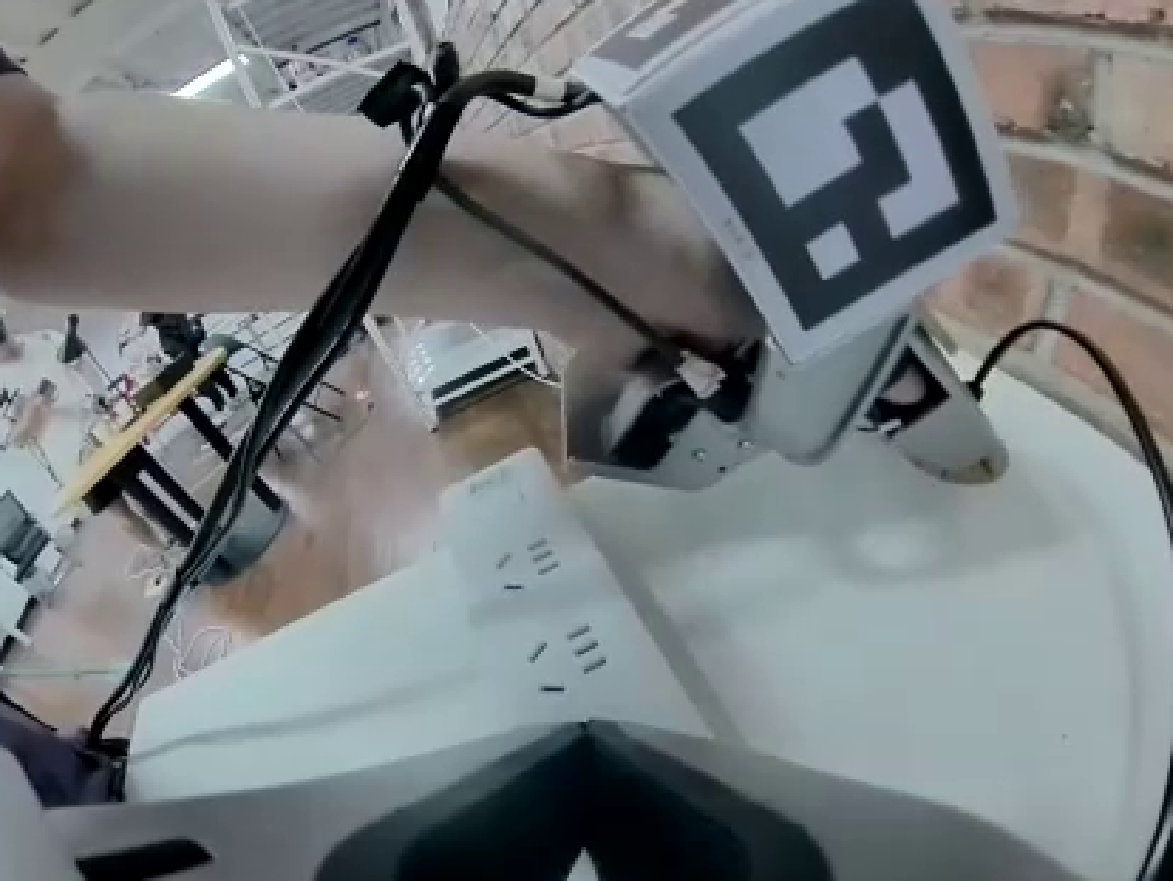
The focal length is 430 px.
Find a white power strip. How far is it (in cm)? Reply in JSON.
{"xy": [568, 650], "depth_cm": 12.8}
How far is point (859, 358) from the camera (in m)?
0.10
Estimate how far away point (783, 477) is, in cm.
18.7
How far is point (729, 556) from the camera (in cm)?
16.6
